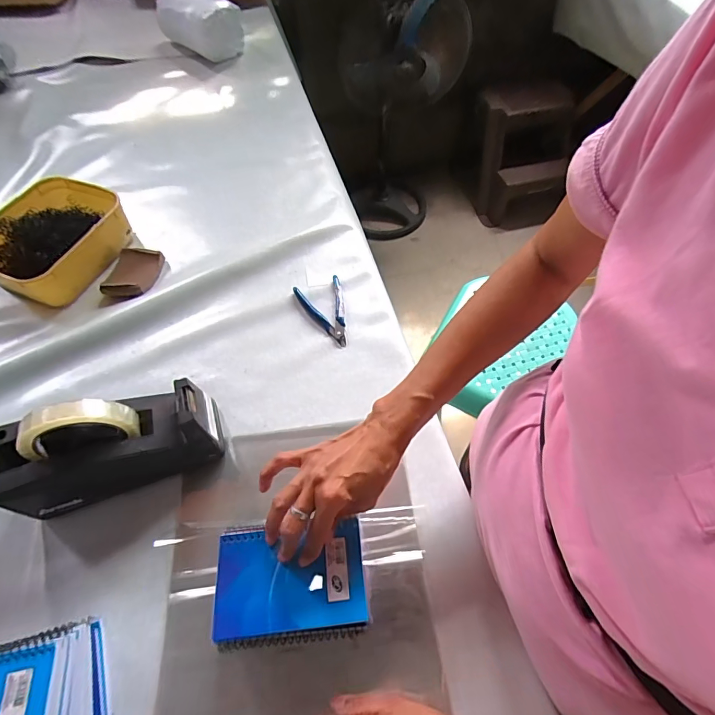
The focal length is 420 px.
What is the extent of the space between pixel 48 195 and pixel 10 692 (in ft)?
2.274

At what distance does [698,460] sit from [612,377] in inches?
1.94

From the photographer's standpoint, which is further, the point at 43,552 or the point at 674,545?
the point at 43,552

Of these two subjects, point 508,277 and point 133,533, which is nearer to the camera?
point 508,277

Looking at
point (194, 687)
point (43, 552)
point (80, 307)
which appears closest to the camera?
point (194, 687)

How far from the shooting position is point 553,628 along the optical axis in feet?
1.009

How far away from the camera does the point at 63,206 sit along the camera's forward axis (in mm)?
716

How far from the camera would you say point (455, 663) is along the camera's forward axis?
387 millimetres

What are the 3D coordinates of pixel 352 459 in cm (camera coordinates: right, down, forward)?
(-0.4, 8.7, 36.8)

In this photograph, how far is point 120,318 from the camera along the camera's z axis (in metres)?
0.610

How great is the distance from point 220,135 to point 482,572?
0.895 metres

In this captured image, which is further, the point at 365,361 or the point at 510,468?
the point at 365,361

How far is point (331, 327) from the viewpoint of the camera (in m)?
0.590

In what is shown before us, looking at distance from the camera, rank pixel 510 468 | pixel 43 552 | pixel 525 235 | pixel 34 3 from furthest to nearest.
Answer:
pixel 525 235, pixel 34 3, pixel 43 552, pixel 510 468

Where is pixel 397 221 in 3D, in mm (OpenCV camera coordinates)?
(196, -660, 1984)

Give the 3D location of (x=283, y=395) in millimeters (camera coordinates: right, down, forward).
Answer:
(-94, 47, 542)

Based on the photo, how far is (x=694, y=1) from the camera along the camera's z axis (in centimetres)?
146.3

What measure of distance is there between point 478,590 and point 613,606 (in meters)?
0.205

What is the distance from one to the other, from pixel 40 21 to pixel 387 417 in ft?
5.524

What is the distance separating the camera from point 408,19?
4.075 feet

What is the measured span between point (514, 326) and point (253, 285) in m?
0.411

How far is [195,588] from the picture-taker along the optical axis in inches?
17.16

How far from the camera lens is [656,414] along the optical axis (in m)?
0.190
